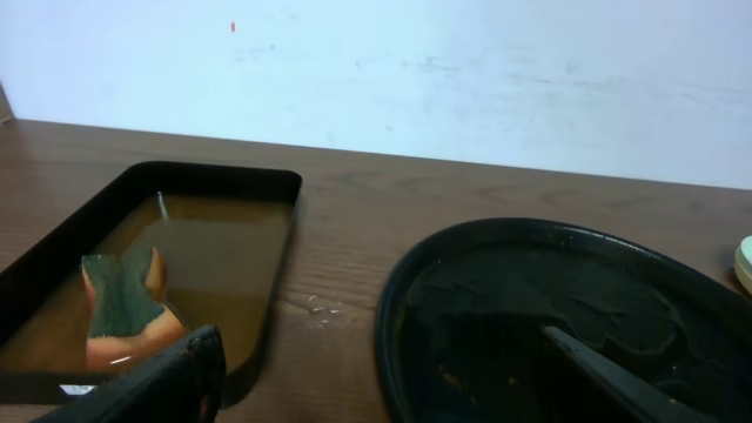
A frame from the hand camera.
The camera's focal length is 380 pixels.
Question: how far do the fingers have to go forward to get to the tray at (32,277)
Give it in inches.
Answer: 6 inches

Question: Lateral offset, tool tip to the tray at (32,277), in inches?
Answer: 10 inches left

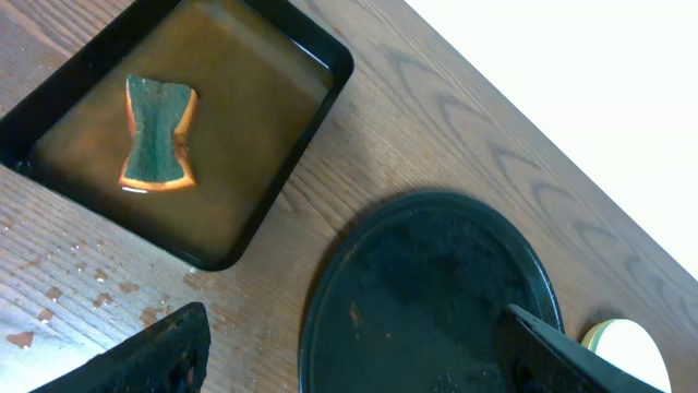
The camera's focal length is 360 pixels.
Question: how far do the fingers have to go forward to get to the round tray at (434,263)
Give it in inches.
Answer: 11 inches

Question: Lateral offset, tool tip to the round tray, in inches?
Answer: 4 inches right

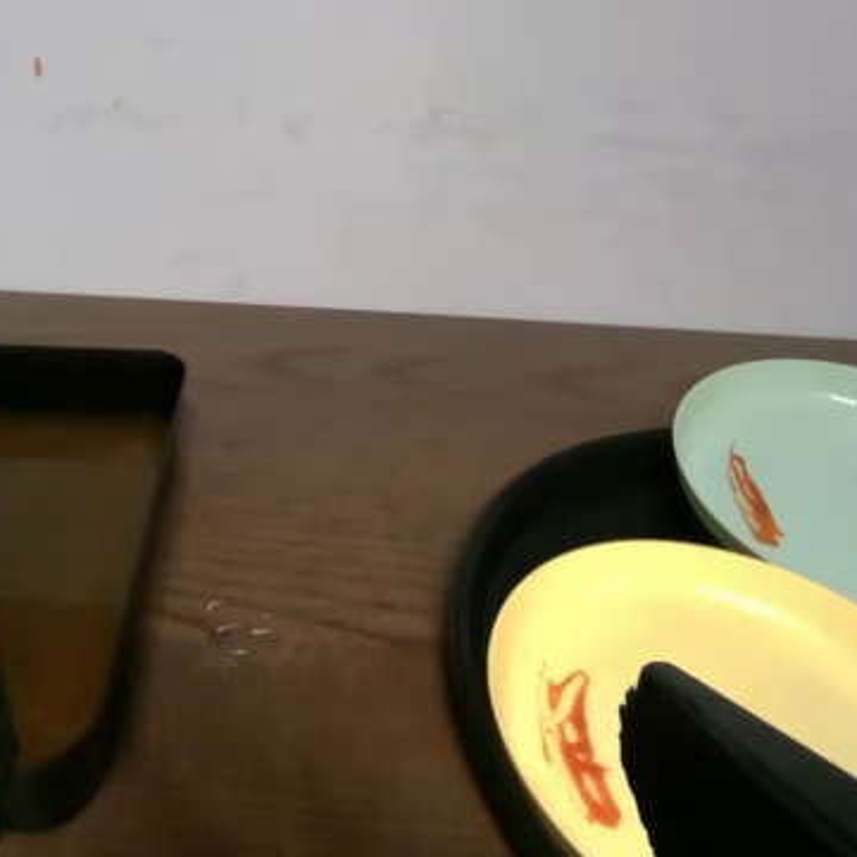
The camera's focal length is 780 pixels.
Question: how far do the fingers have to go forward to get to the yellow plate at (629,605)
Give it in inches.
Answer: 8 inches

Question: Lateral offset, tool tip to the yellow plate, in inches?
Answer: 5 inches right

